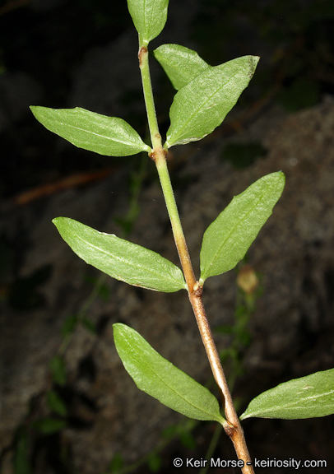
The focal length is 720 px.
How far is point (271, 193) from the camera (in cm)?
14.4
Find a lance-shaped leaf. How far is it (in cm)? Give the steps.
Location: (120, 257)
Edges: (53, 220), (184, 288)
Apparent span = √((184 − 53)² + (288 − 220)²) = 148 px
Actual span ≈ 3.0 cm
Depth = focal length × actual span / apparent span = 720 × 3.0 / 148 = 14.6 cm
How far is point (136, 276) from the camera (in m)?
0.14
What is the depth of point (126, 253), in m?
0.15
